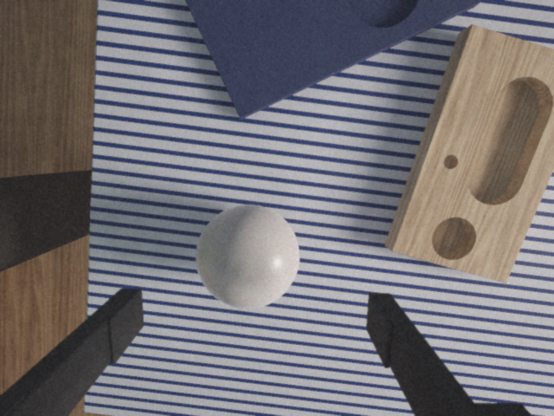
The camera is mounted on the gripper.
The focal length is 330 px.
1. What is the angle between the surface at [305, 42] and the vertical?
around 90 deg
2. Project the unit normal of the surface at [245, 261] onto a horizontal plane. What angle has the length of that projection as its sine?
around 10 deg
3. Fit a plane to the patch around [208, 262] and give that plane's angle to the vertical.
around 50 deg
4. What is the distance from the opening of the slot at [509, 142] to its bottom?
around 0.012m
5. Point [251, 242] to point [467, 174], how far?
around 0.154m
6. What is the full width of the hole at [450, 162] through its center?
around 0.010m
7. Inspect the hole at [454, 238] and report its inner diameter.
around 0.031m
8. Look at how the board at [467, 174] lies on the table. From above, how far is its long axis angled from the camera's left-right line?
around 74 deg
